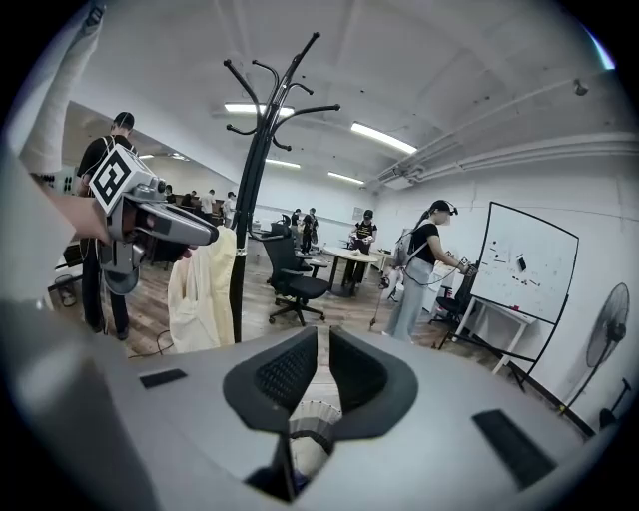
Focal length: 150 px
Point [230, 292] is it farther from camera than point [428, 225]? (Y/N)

N

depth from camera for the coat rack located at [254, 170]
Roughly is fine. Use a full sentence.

The coat rack located at [254, 170] sits 39 cm from the camera.

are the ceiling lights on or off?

on

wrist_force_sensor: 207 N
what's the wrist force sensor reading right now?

The wrist force sensor reads 207 N.

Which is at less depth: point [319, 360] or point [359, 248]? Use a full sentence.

Point [319, 360] and point [359, 248] differ in depth, and the closer of them is point [319, 360].

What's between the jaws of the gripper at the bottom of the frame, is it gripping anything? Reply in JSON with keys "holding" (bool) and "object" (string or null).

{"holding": true, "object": "whitish ribbed object with a dark band"}

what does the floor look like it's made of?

It looks like wood or wood-effect planks.

